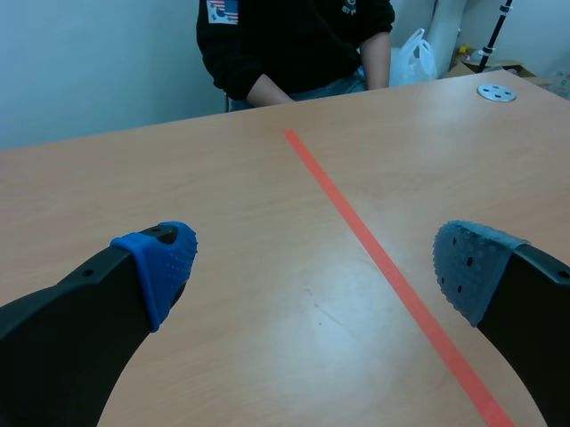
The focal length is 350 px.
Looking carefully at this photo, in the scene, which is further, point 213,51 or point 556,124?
point 213,51

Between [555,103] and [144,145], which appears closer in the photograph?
[144,145]

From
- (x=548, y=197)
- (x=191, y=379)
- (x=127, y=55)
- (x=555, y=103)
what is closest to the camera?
(x=191, y=379)

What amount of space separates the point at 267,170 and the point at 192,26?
664mm

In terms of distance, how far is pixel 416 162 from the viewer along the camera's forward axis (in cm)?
54.7

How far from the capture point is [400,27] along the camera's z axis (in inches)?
91.08

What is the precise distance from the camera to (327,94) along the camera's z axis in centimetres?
101.7

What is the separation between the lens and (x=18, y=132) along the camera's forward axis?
0.845 m

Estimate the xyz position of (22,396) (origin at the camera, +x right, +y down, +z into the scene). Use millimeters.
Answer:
(-46, 31, 60)

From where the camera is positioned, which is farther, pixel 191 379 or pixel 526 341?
pixel 191 379

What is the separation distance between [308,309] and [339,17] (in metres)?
0.863

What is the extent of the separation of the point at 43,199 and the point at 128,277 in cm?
47.8

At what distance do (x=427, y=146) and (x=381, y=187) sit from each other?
146 millimetres

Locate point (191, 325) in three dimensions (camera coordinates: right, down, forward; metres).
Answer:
(-0.095, 0.103, 0.343)

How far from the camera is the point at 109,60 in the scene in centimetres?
87.9

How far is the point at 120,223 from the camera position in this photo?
1.434ft

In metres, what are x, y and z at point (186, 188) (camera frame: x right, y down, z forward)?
(-0.142, -0.045, 0.490)

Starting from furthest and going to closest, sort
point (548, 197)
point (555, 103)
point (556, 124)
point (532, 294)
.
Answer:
point (555, 103) > point (556, 124) > point (548, 197) > point (532, 294)

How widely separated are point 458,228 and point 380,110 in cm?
61.4

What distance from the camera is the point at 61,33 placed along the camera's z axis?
788 millimetres

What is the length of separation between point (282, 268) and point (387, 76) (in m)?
0.861

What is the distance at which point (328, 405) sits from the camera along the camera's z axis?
0.965 ft

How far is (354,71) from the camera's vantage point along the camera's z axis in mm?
1050
